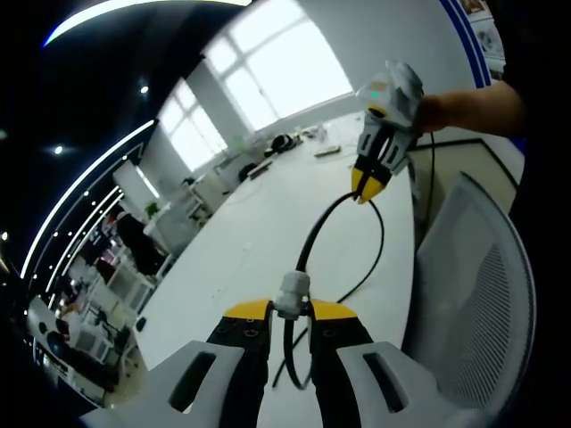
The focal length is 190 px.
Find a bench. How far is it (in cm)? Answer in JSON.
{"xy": [250, 242], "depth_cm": 75.1}
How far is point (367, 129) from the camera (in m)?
0.238
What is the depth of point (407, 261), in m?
0.365
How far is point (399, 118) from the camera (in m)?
0.165
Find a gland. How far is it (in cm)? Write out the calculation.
Location: (293, 293)
Edge pixels: (279, 289), (303, 298)
Apparent span = √((303 - 279)² + (298 - 289)²) = 26 px
Real span ≈ 1.6 cm
Depth = focal length · real span / apparent span = 190 · 1.6 / 26 = 11.7 cm
